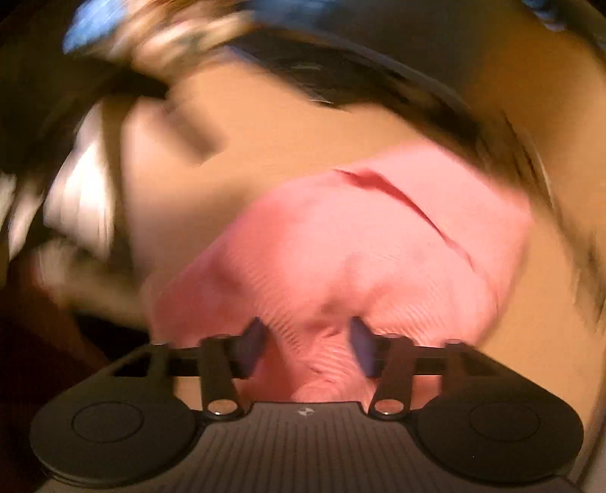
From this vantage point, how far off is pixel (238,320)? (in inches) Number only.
5.6
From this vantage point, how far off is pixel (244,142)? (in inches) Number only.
12.3
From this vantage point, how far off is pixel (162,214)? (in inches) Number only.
9.2
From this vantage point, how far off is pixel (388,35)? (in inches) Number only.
11.9
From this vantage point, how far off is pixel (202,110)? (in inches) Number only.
14.1
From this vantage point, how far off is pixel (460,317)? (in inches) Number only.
6.6
